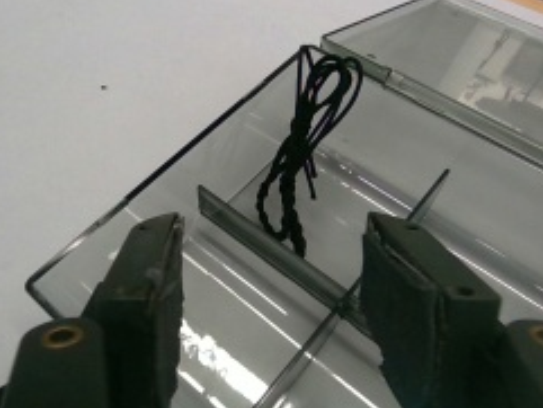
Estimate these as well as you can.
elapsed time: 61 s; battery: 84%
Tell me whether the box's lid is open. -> Yes, it's open.
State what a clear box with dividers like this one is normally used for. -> Sorting and storing small items.
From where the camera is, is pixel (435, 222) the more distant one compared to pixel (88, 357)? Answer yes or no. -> Yes
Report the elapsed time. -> The elapsed time is 61 seconds.
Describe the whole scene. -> A clear plastic box with crossed dividers sits open on a pale surface. A bundle of black cord rests in one of its compartments, and the rest of the box in view looks empty. Two dark gripper jaws reach in from the bottom of the view.
